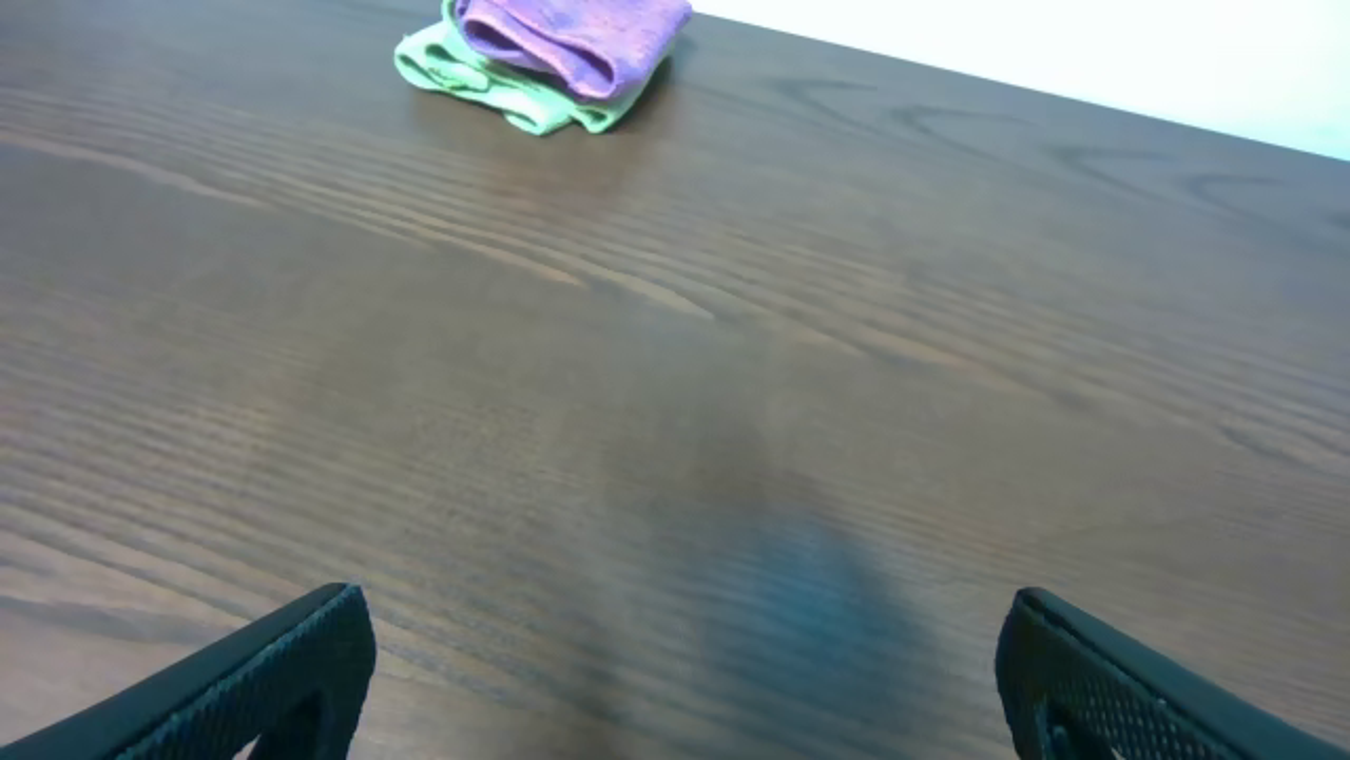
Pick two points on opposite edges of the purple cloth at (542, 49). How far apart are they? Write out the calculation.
True size ≈ 11.6 cm
Endpoints: (475, 49), (665, 49)
Apparent size = 665 - 475 = 190 px
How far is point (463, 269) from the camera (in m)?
0.32
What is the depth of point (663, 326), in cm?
31.1
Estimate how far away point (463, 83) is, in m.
0.40
